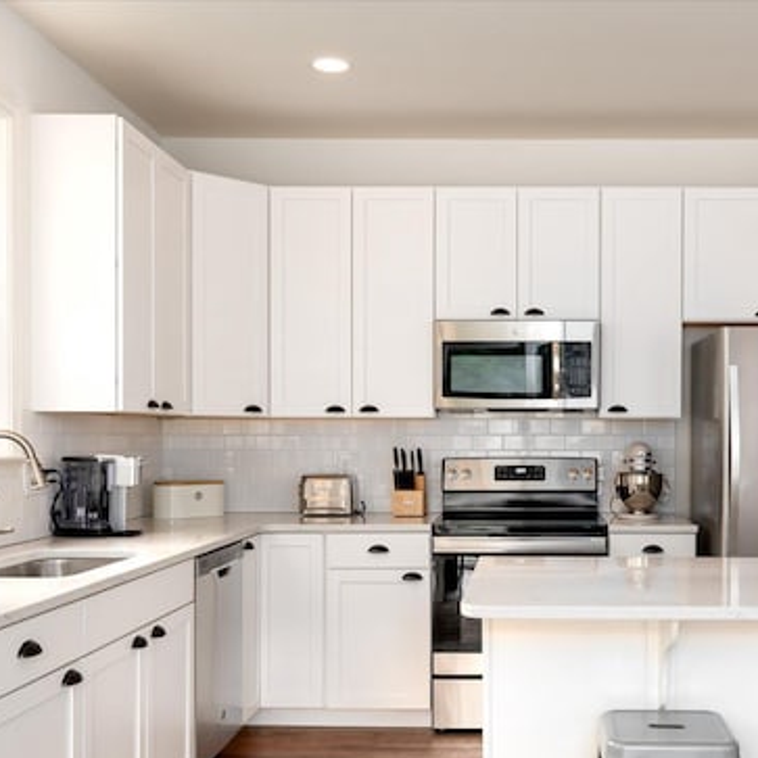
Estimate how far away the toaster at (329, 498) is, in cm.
461.3
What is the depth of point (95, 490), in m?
3.586
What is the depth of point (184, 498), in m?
4.398
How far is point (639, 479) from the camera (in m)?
4.578
